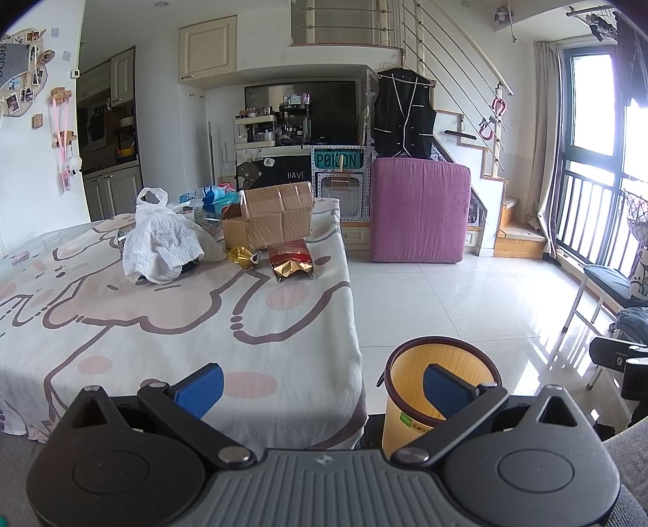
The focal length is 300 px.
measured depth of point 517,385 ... 44.0 inches
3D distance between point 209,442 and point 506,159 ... 123.5 inches
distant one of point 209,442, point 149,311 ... point 149,311
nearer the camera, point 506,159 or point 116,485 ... point 116,485
